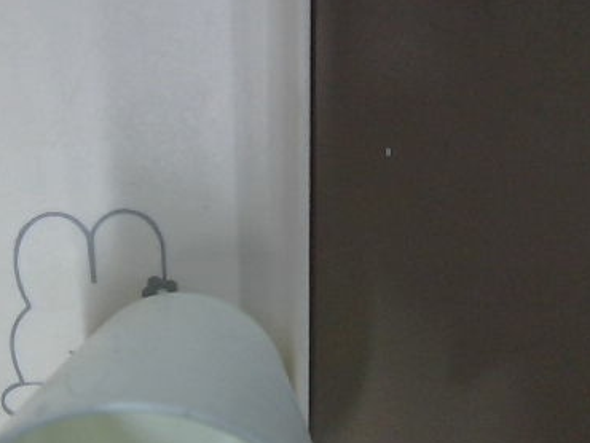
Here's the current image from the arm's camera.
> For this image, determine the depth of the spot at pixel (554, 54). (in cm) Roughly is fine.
roughly 19 cm
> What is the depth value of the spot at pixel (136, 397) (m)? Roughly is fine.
roughly 0.13 m
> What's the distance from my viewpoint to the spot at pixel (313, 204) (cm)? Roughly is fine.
roughly 20 cm
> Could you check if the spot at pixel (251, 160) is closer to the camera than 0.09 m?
no
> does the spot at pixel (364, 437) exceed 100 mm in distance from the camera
yes
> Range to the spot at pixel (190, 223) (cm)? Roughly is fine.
roughly 20 cm
